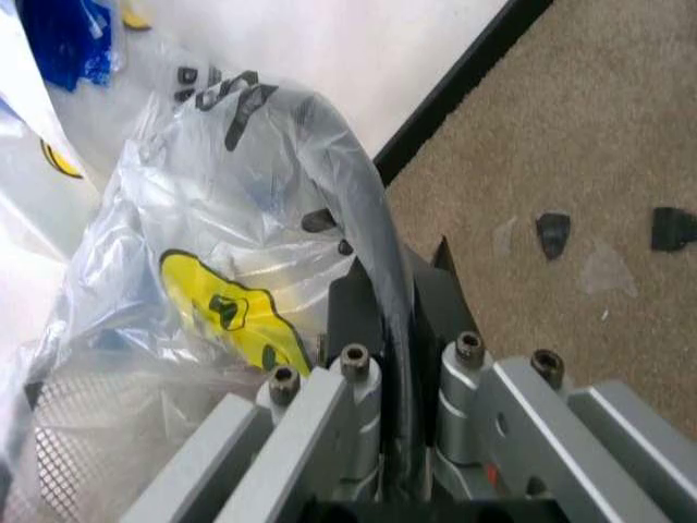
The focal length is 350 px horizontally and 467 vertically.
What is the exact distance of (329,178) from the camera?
11.2 centimetres

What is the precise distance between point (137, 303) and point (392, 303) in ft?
0.45

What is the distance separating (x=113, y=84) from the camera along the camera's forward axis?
0.32 m

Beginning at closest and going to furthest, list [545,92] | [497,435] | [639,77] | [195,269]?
[497,435]
[195,269]
[639,77]
[545,92]

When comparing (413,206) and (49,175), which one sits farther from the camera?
(413,206)

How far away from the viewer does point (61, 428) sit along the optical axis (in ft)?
0.54

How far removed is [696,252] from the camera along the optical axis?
331mm

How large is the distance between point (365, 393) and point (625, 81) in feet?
1.62

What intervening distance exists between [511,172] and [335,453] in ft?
1.50

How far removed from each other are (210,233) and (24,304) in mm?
482

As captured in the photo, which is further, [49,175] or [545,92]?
[545,92]

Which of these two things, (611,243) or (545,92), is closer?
(611,243)

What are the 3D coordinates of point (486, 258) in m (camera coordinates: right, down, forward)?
(0.180, -0.006, 0.449)

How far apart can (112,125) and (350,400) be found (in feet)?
1.09

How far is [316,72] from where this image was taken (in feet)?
1.41

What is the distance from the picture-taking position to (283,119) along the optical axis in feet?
0.42

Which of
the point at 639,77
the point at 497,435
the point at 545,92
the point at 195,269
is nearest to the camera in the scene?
the point at 497,435

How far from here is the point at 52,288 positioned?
18.03 inches

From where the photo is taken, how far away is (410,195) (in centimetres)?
54.2

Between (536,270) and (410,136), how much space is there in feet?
0.75

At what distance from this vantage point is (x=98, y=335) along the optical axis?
0.580 feet

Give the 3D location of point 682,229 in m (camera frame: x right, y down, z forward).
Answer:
(0.330, -0.026, 0.342)

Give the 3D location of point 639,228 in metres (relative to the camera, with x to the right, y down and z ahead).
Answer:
(0.305, -0.028, 0.362)
